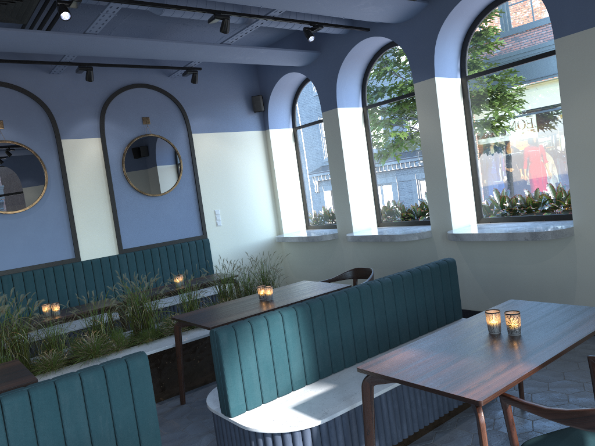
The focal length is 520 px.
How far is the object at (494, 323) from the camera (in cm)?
279.3
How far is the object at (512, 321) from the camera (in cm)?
272.0
